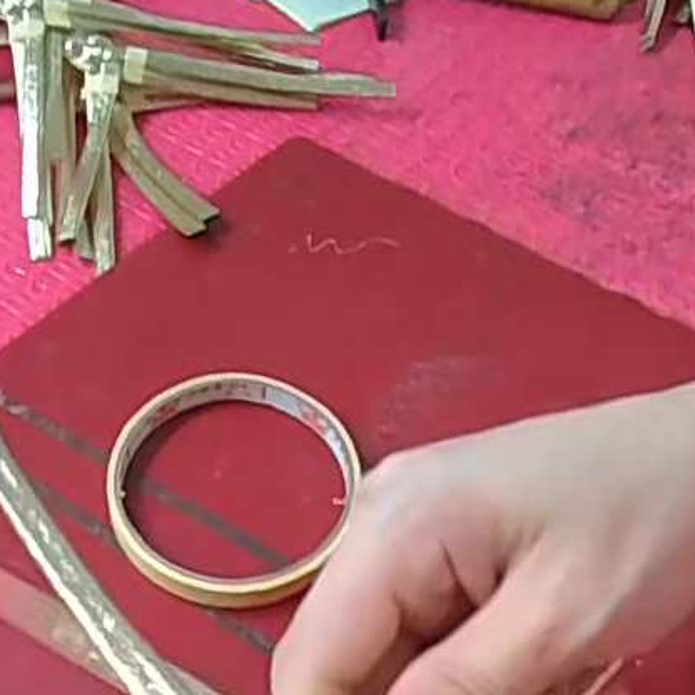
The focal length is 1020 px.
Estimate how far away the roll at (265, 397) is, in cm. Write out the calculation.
Edge pixels: (105, 480), (360, 480)
Real span: about 8.5 cm
Span in pixels = 360 - 105 = 255 px
Depth = focal length * real span / span in pixels = 1020 * 8.5 / 255 = 34.0 cm
